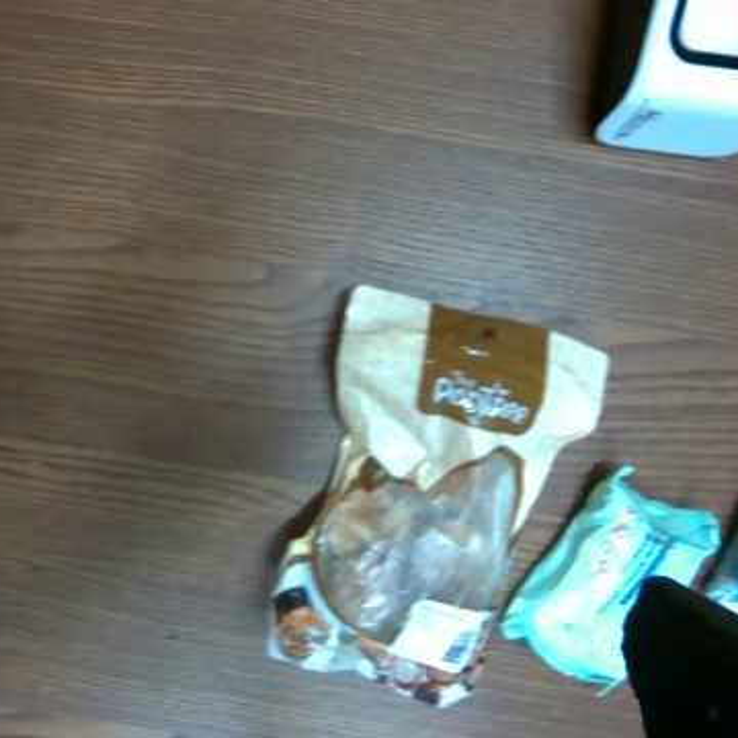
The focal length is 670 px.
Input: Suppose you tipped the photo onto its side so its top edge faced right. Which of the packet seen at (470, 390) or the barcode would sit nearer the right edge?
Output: The packet.
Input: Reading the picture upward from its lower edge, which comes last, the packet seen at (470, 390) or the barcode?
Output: The packet.
